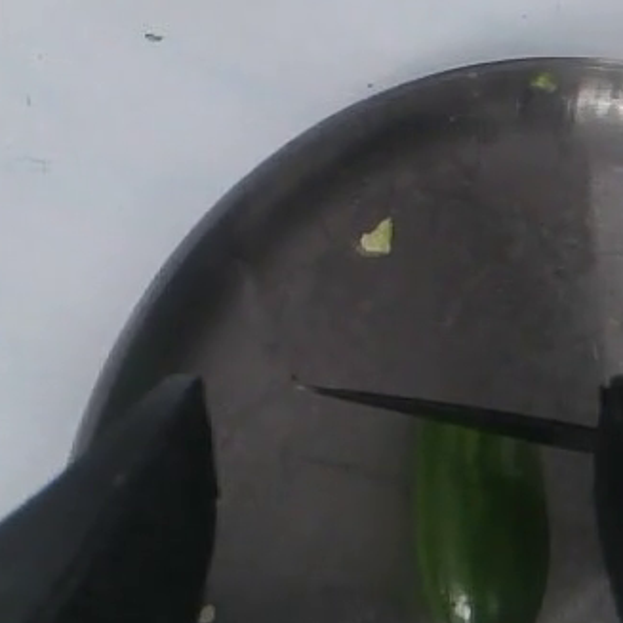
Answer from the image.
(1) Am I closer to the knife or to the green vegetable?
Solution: The green vegetable sits closer.
